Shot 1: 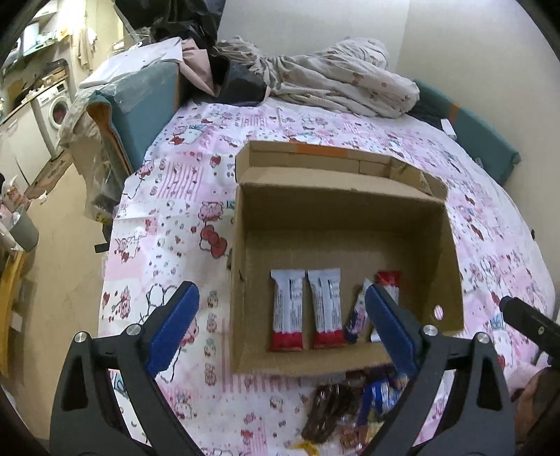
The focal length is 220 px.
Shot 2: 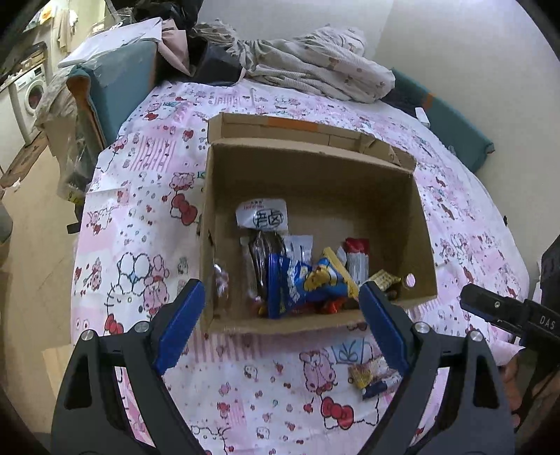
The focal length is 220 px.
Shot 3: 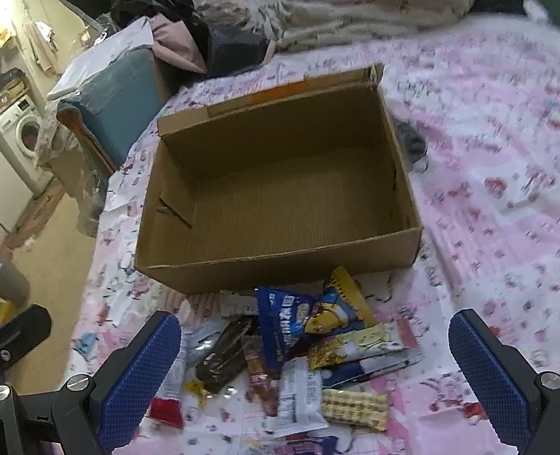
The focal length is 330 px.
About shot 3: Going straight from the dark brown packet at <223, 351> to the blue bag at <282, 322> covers 83 mm.
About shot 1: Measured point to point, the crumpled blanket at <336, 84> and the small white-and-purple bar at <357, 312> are 905 mm apart.
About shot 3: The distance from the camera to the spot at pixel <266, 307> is 283 mm.
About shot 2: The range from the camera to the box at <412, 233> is 272 mm.
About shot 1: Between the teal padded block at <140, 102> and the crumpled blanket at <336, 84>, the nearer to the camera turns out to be the teal padded block.
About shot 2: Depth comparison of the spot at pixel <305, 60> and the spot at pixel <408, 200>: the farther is the spot at pixel <305, 60>.
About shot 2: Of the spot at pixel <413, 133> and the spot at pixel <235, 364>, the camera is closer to the spot at pixel <235, 364>.
